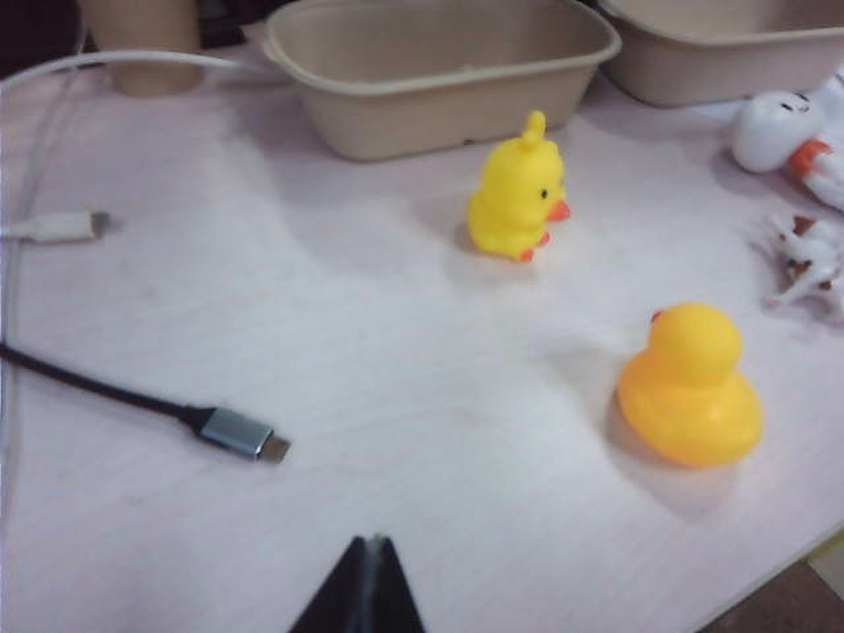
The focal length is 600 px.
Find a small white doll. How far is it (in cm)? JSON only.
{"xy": [778, 125], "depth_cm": 30.3}
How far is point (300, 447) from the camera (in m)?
0.20
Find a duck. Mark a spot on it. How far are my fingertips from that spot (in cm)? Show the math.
Where the fingertips would meet: pixel (374, 558), depth ≈ 9.5 cm
Duck: pixel (687, 401), depth ≈ 19.1 cm
Ahead = object depth - fingertip depth = 19.1 - 9.5 = 9.6 cm
Right of the fingertips ≈ 9.0 cm
Down from the fingertips ≈ -1.1 cm
Straight-line distance = √(ahead² + right² + down²) = √(9.6² + 9.0² + (-1.1)²) = 13.2 cm
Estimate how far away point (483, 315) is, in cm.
24.5
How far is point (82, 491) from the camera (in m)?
0.18
